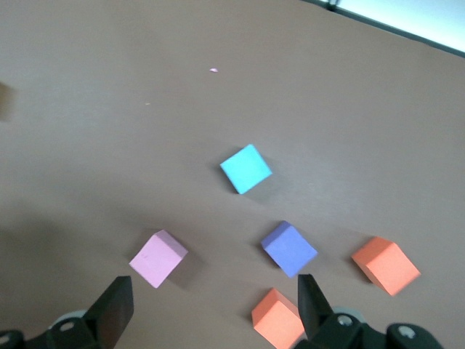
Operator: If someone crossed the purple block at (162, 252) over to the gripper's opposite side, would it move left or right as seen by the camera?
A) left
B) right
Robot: B
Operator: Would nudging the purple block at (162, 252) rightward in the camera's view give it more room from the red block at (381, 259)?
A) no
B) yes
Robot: A
